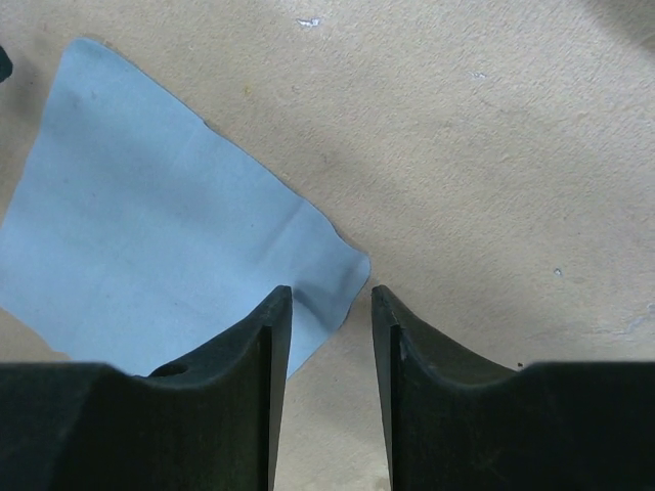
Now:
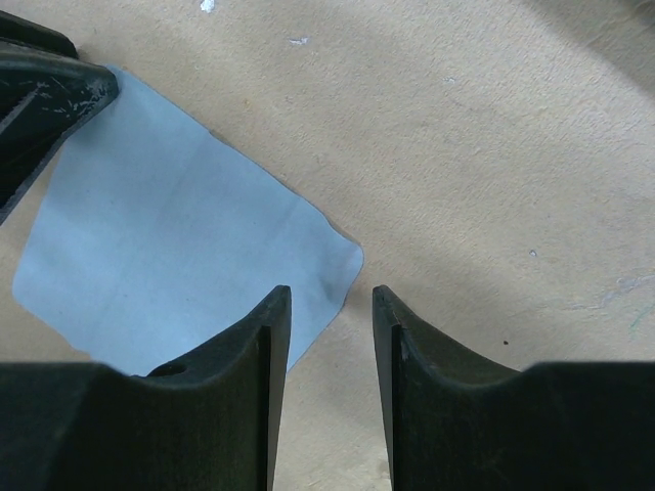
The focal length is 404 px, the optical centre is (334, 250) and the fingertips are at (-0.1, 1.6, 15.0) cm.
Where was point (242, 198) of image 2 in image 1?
[238, 198]
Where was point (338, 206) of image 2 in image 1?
[345, 211]
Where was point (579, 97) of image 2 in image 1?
[626, 102]
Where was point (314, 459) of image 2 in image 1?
[308, 473]
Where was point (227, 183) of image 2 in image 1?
[223, 180]
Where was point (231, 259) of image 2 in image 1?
[225, 263]
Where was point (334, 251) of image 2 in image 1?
[339, 260]
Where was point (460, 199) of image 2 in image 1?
[481, 210]
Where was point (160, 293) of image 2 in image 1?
[146, 295]
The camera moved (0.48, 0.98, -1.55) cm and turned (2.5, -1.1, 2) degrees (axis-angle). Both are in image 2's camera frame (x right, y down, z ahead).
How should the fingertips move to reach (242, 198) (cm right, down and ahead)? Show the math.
Match in image 1: (238, 198)
Lens distortion: small
With the camera's turn undone = (238, 198) rotated by (-2.5, 1.1, -2) degrees = (245, 219)
Disparity in y = 219 − 198 = 21 px
Pixels from centre = 219 − 250 = -31 px
Depth = (focal length × move down − pixels from centre × move ahead) / disparity = (404 × 0.98 − (-31) × (-1.55)) / 21 = (395.92 − 48.05) / 21 = 347.87 / 21 = 16.6 cm
Right of the camera = (x − centre x) × depth / focal length = (242 − 334) × 16.6 / 404 = -3.8 cm
Down from the camera = (y − centre y) × depth / focal length = (198 − 250) × 16.6 / 404 = -2.1 cm
Offset = (right, down, depth) − fingertips = (-3.8, -2.1, 16.6) − (-0.1, 1.6, 15.0) = (-3.7, -3.7, 1.6) cm
Is that point where the fingertips would close? no
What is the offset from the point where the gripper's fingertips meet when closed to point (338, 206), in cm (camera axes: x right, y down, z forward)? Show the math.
Match in image 1: (345, 211)
Lens distortion: small
With the camera's turn undone = (345, 211) rotated by (-2.5, 1.1, -2) degrees = (352, 228)
Disparity in y = 228 − 206 = 22 px
Pixels from centre = 228 − 250 = -22 px
Depth = (focal length × move down − pixels from centre × move ahead) / disparity = (404 × 0.98 − (-22) × (-1.55)) / 22 = (395.92 − 34.1) / 22 = 361.82 / 22 = 16.4 cm
Right of the camera = (x − centre x) × depth / focal length = (338 − 334) × 16.4 / 404 = 0.2 cm
Down from the camera = (y − centre y) × depth / focal length = (206 − 250) × 16.4 / 404 = -1.8 cm
Offset = (right, down, depth) − fingertips = (0.2, -1.8, 16.4) − (-0.1, 1.6, 15.0) = (0.3, -3.4, 1.4) cm
Is that point where the fingertips would close? no
